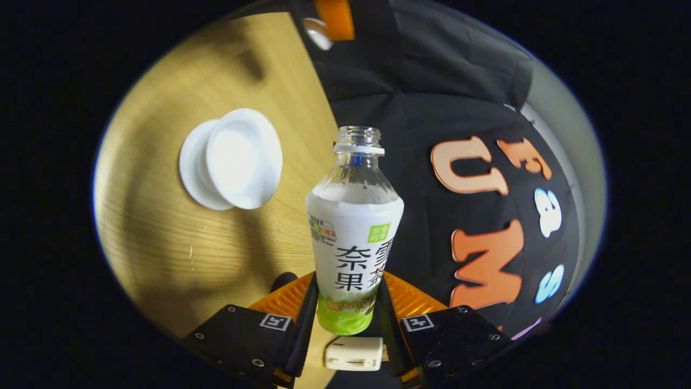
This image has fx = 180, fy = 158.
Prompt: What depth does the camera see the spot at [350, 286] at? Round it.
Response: Around 9 cm.

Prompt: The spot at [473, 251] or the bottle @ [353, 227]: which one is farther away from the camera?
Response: The spot at [473, 251] is more distant.

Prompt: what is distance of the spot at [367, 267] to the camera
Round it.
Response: Estimated at 9 cm.

